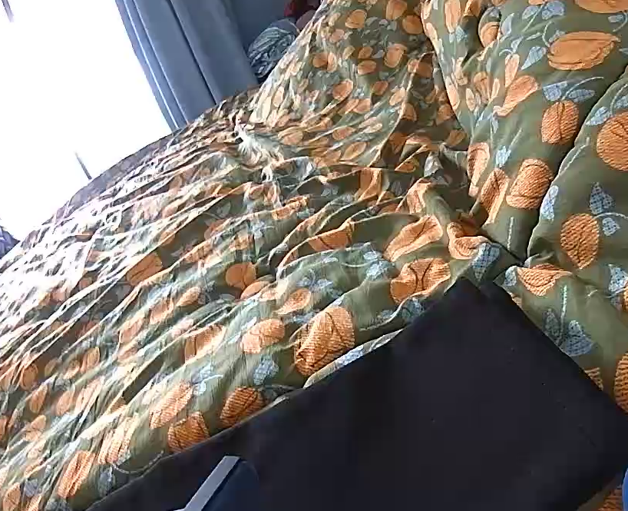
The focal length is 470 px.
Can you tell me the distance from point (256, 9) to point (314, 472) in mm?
2548

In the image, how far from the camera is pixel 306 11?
86.80 inches

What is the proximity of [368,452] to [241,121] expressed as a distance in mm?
1118

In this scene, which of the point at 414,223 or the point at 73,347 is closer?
the point at 414,223

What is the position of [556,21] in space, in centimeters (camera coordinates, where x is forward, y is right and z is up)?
(29.5, 16.9, 18.8)

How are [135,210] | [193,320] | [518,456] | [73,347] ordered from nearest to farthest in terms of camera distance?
[518,456]
[193,320]
[73,347]
[135,210]

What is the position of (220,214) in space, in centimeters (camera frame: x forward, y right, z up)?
(66.1, -13.4, 5.9)

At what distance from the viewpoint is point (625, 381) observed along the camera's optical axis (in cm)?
15.2

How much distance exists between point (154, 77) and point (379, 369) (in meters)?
2.376

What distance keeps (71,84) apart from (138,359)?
8.597ft

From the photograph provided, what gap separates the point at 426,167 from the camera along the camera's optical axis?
17.35 inches

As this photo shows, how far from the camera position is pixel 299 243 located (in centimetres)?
46.9

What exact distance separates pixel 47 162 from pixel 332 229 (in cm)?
289.2

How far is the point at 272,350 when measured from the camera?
0.312 m

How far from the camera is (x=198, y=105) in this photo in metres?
2.265

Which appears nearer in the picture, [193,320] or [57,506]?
[57,506]

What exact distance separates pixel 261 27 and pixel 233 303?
228.1 centimetres

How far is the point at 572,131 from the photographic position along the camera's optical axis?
0.795 feet

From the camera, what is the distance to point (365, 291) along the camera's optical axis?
31.5 centimetres

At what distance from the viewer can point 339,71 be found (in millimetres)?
858

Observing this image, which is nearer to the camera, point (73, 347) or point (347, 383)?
point (347, 383)

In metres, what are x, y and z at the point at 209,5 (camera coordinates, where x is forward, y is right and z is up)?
(2.094, -0.588, 1.244)

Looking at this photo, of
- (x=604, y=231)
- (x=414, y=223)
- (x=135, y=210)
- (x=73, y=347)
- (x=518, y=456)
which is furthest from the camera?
(x=135, y=210)
